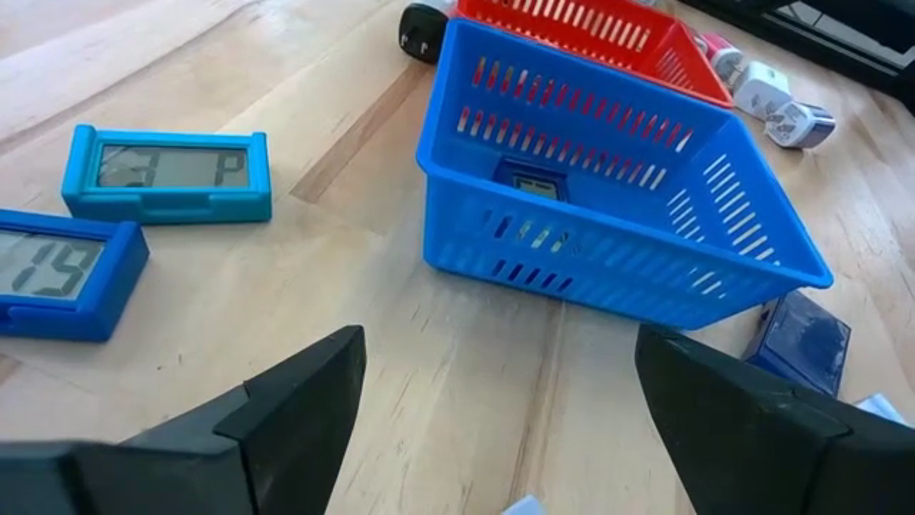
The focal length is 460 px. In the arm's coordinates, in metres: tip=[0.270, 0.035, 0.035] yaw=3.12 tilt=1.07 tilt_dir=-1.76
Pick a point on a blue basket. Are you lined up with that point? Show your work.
Blue basket: pixel (615, 228)
Spot straight below the gripper: (446, 424)
Offset right in the image: about 0.040 m
Offset up in the image: about 0.048 m
Image right, in the arm's axes = (cos(yaw), sin(yaw)) = (cos(3.12), sin(3.12)) = (-1.000, 0.022)
Image up, in the arm's axes = (-sin(yaw), cos(yaw)) = (-0.022, -1.000)
Move = offset right * image right + offset up * image up = 0.040 * (-1.000, 0.022) + 0.048 * (-0.022, -1.000) = (-0.041, -0.047) m
Target = tip + move = (0.270, 0.035) + (-0.041, -0.047) = (0.229, -0.012) m
Distance to move = sqrt((-0.041)^2 + (-0.047)^2) = 0.062 m
Lined up (within 0.02 m)? 0.062 >= 0.02, so no
